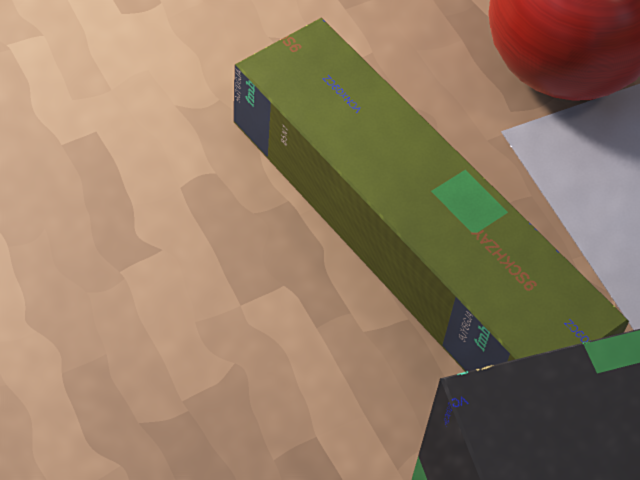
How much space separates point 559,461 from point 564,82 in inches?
10.41

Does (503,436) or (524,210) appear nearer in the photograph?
(503,436)

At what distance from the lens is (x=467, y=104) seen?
1.997 ft

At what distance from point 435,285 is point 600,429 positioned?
0.173m

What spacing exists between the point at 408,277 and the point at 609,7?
0.444ft

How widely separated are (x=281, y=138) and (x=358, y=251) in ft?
0.178

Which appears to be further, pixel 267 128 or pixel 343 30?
pixel 343 30

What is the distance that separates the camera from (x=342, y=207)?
549mm

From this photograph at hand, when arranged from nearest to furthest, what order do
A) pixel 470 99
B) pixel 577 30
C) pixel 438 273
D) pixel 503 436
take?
pixel 503 436 → pixel 438 273 → pixel 577 30 → pixel 470 99

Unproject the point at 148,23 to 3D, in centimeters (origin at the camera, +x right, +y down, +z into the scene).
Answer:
(-7.5, -9.5, 62.3)

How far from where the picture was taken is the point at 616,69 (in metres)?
0.572

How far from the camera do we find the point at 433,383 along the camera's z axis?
53.2 cm

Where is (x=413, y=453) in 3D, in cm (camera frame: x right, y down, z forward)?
(3.4, 7.7, 51.5)

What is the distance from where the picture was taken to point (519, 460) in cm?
34.4

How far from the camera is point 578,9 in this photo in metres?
0.560

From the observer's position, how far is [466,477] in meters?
0.352

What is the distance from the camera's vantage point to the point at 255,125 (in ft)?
1.894

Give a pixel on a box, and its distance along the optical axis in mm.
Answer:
[413,205], 530 mm
